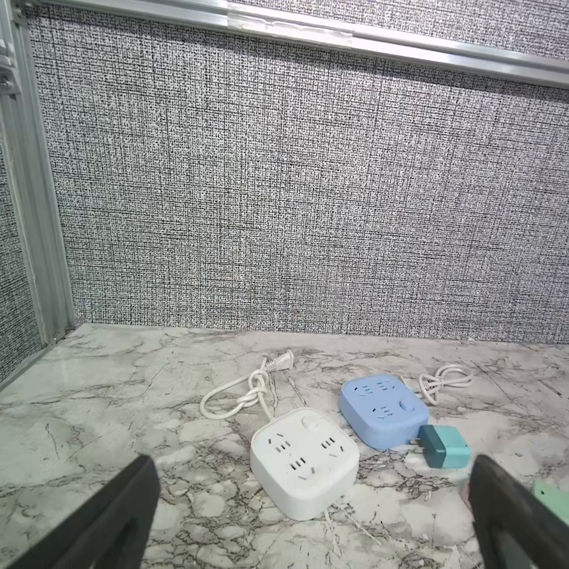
x, y, z in centimetres of the teal plug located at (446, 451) relative to the camera (x forward, y left, z up)?
(35.9, -15.3, -16.8)
From the gripper camera's point of view, where exactly is the white power strip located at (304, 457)? Please answer with x, y, z in centimetres using the axes x forward, y left, z up.
(32.5, 0.6, -15.8)
